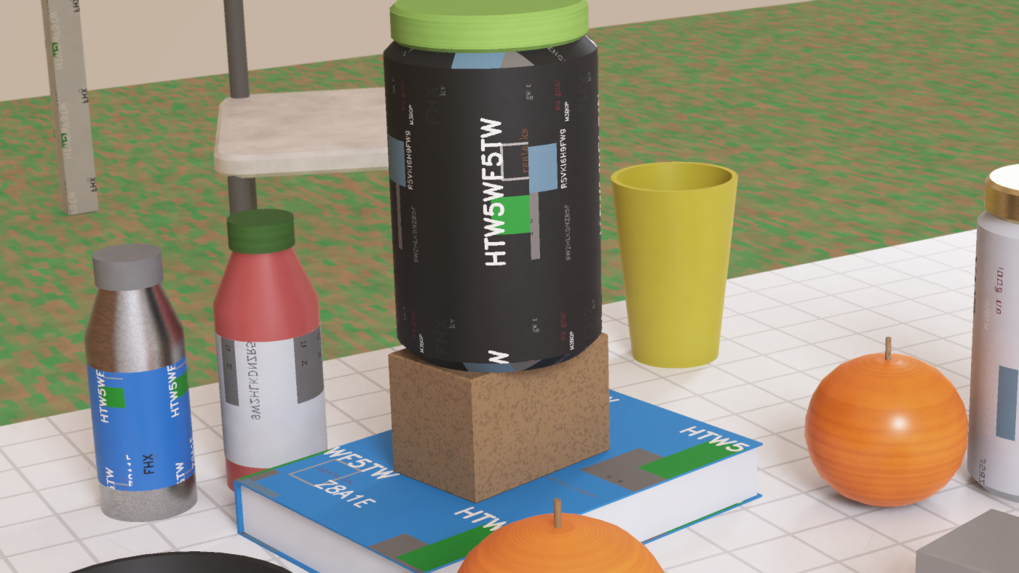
Between the box @ (x=496, y=421) and the cup @ (x=675, y=258), the one lying at greater depth is the cup.
The z-distance from the camera to the bottle @ (x=138, y=389) is 84.9 cm.
The jar @ (x=494, y=181) lies at roughly 77.2 cm from the camera.
The range from the camera to the surface at (x=611, y=246) is 371.2 cm.
From where the picture was taken, the surface at (x=651, y=384) is about 102.0 cm away.
Of the surface at (x=515, y=164) and the surface at (x=629, y=175), the more distant from the viewpoint is the surface at (x=629, y=175).
From the viewpoint, the surface at (x=737, y=238) is farther than the surface at (x=197, y=401) by approximately 271.9 cm.
The bottle @ (x=138, y=389) and the jar @ (x=494, y=181) are 19.5 cm apart.
